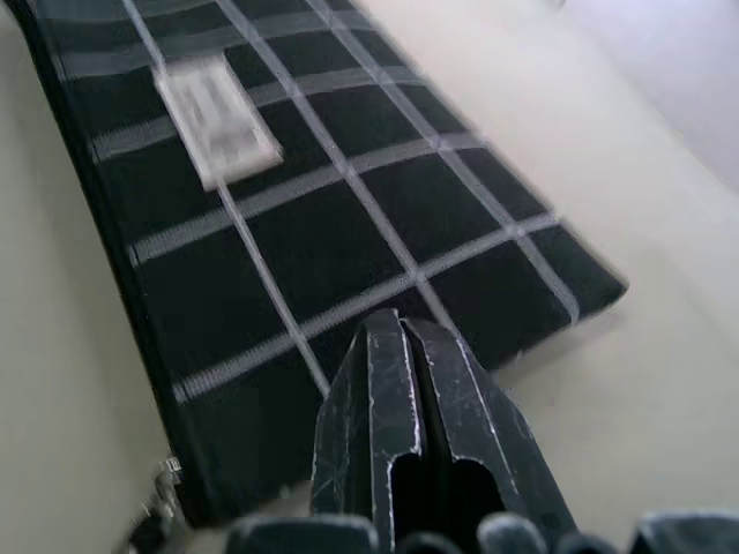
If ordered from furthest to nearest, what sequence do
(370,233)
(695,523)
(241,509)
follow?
(370,233) → (241,509) → (695,523)

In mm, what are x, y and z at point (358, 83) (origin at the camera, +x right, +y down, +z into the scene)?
(-2, -69, 162)

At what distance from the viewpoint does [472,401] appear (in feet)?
0.21

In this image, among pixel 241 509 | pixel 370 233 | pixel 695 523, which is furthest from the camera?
pixel 370 233

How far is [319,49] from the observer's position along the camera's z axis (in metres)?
0.17

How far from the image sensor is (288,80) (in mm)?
157

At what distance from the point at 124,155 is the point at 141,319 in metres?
0.06

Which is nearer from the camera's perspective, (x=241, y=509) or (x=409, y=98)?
(x=241, y=509)

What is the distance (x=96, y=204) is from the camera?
0.417 feet

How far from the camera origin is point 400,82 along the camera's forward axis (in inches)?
6.57

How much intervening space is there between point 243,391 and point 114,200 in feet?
0.22

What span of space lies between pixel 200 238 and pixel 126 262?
1.9 cm

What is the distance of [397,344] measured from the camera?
76mm

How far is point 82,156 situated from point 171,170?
0.03m

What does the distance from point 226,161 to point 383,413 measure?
10.3 centimetres

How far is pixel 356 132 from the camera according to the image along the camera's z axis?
15.0cm

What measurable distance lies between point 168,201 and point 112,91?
0.157ft

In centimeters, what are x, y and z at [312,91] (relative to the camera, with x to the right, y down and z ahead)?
(-1.8, -6.4, 15.6)

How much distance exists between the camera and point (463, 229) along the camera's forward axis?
0.14 meters

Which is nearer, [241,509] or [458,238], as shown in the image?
[241,509]

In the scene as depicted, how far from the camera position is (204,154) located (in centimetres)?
13.8

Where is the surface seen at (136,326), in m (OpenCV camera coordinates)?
(-0.055, 0.012, 0.110)

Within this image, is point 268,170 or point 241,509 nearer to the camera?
point 241,509
